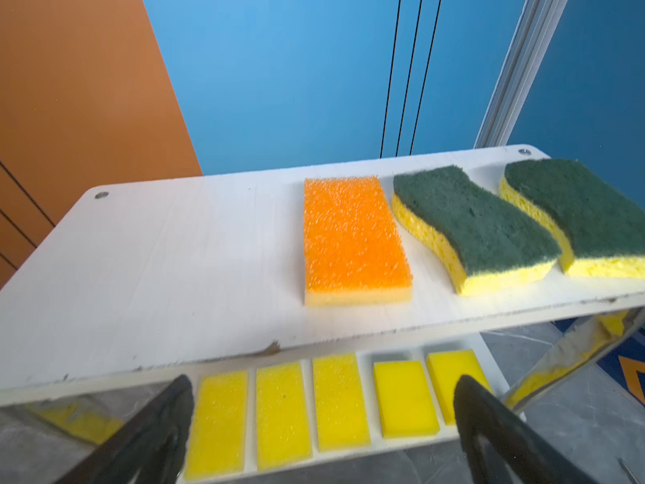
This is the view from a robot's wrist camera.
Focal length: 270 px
When the green-topped sponge at x=496, y=251 is moved to the orange-topped rectangular foam sponge at x=356, y=266, does it go right or left in the photo?
Options: left | right
left
Does the orange-topped rectangular foam sponge at x=356, y=266 measure under 20cm across?
Options: No | Yes
Yes
